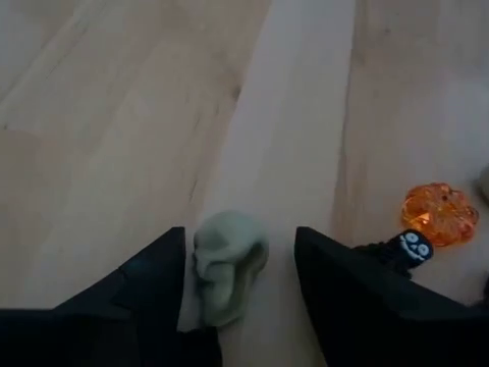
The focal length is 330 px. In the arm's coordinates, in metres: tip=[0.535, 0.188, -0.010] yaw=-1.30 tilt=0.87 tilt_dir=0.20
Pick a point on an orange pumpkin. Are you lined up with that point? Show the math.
Orange pumpkin: at (440, 212)
Spot straight below the gripper: (237, 242)
Offset right in the image ≈ 0.066 m
Offset up in the image ≈ 0.008 m
Image right, in the arm's axes = (cos(yaw), sin(yaw)) = (cos(-1.30), sin(-1.30)) = (0.267, -0.964)
Image up, in the arm's axes = (-sin(yaw), cos(yaw)) = (0.964, 0.267)
Move = offset right × image right + offset up × image up = 0.066 × (0.267, -0.964) + 0.008 × (0.964, 0.267) = (0.025, -0.061) m
Target = tip + move = (0.535, 0.188) + (0.025, -0.061) = (0.560, 0.127) m
Length of the move = √(0.025² + (-0.061)²) = 0.066 m
Lined up (within 0.02 m)? 0.066 ≥ 0.02, so no
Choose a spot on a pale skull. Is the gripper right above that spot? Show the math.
Pale skull: at (228, 266)
Spot straight below the gripper: (237, 242)
Offset right in the image ≈ -0.004 m
Offset up in the image ≈ -0.011 m
Image right, in the arm's axes = (cos(yaw), sin(yaw)) = (cos(-1.30), sin(-1.30)) = (0.267, -0.964)
Image up, in the arm's axes = (-sin(yaw), cos(yaw)) = (0.964, 0.267)
Move = offset right × image right + offset up × image up = -0.004 × (0.267, -0.964) + (-0.011) × (0.964, 0.267) = (-0.012, 0.001) m
Target = tip + move = (0.535, 0.188) + (-0.012, 0.001) = (0.523, 0.189) m
Length of the move = √((-0.012)² + 0.001²) = 0.012 m
Lined up (within 0.02 m)? 0.012 < 0.02, so yes
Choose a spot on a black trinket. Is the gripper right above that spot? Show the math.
Black trinket: at (408, 250)
Spot straight below the gripper: (237, 242)
Offset right in the image ≈ 0.048 m
Offset up in the image ≈ -0.006 m
Image right, in the arm's axes = (cos(yaw), sin(yaw)) = (cos(-1.30), sin(-1.30)) = (0.267, -0.964)
Image up, in the arm's axes = (-sin(yaw), cos(yaw)) = (0.964, 0.267)
Move = offset right × image right + offset up × image up = 0.048 × (0.267, -0.964) + (-0.006) × (0.964, 0.267) = (0.007, -0.048) m
Target = tip + move = (0.535, 0.188) + (0.007, -0.048) = (0.542, 0.140) m
Length of the move = √(0.007² + (-0.048)²) = 0.049 m
Lined up (within 0.02 m)? 0.049 ≥ 0.02, so no
